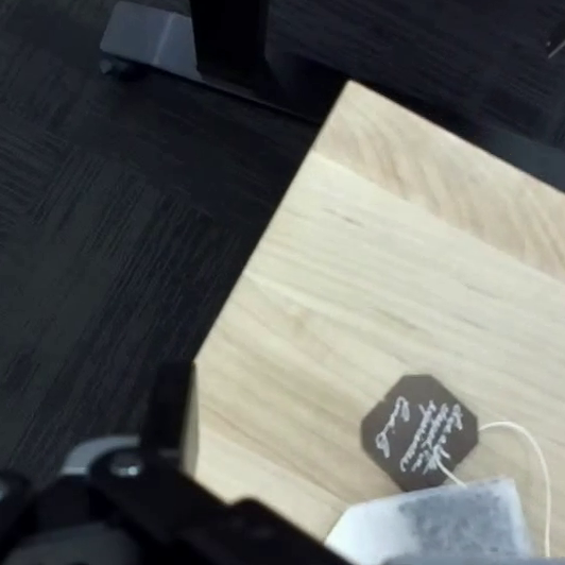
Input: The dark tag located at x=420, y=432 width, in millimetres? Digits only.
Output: 28
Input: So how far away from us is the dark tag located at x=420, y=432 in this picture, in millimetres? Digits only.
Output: 217
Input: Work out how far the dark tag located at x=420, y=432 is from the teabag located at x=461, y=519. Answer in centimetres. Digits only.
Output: 2.5
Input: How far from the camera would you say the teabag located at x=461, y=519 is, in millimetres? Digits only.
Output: 206
